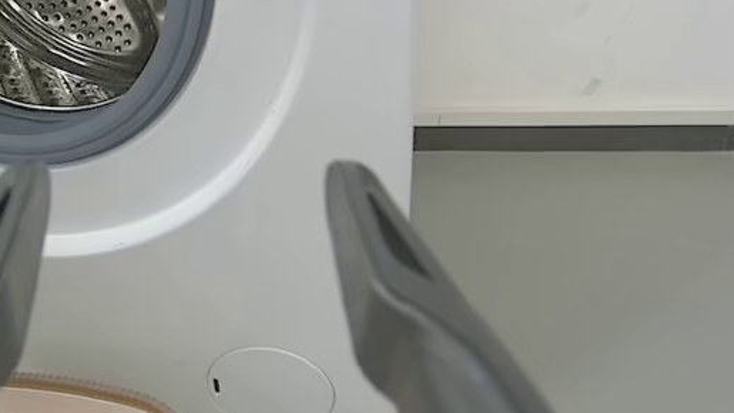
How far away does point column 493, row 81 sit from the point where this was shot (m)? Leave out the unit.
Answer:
1.131
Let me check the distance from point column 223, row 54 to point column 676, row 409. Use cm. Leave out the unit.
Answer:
57.6
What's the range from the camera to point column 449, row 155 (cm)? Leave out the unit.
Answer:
118.4
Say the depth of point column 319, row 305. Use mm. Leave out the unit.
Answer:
590
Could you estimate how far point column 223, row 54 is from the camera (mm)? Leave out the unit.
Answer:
485
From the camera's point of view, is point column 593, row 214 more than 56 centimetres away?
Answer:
yes
